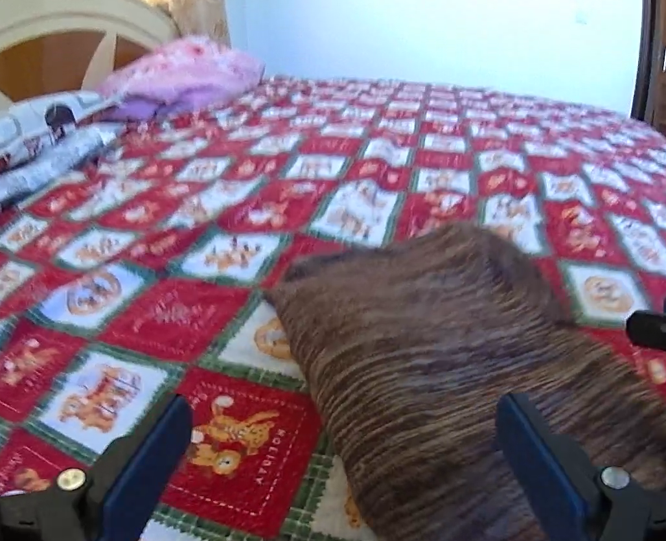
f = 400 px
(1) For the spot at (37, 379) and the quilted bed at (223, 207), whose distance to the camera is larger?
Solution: the quilted bed at (223, 207)
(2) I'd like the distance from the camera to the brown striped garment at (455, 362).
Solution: 7.8 inches
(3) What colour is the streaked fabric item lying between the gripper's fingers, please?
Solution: Brown with lighter streaks
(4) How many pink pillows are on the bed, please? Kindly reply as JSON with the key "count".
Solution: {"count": 1}
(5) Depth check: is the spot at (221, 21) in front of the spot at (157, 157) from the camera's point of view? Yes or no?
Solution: no
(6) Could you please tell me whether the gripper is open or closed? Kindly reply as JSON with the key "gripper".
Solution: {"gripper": "open"}
